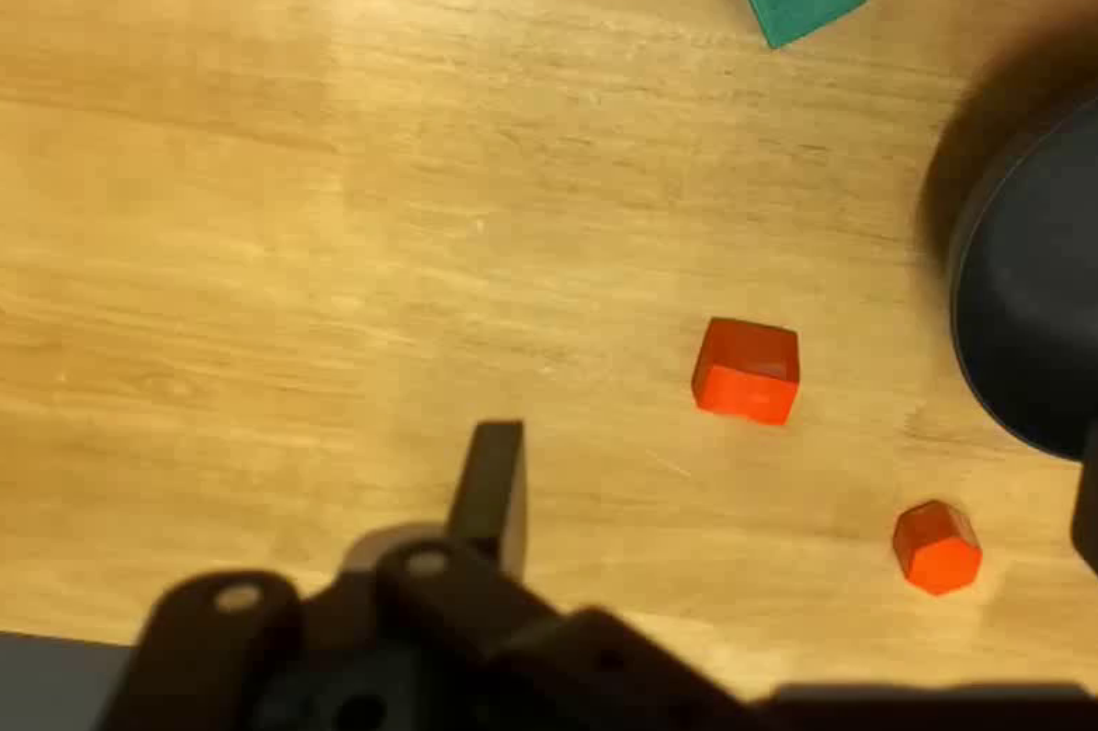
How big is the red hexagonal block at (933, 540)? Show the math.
Real span: about 4.7 cm
Edges: (920, 502), (952, 592)
Apparent span = sqrt((952 - 920)^2 + (592 - 502)^2) = 96 px
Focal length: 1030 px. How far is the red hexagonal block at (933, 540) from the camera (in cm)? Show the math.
Depth = focal length * real span / apparent span = 1030 * 4.7 / 96 = 50.4 cm
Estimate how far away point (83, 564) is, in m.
0.537
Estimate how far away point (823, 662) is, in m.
0.575
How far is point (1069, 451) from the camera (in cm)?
42.6
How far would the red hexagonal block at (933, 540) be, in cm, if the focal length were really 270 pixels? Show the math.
Depth = focal length * real span / apparent span = 270 * 4.7 / 96 = 13.2 cm
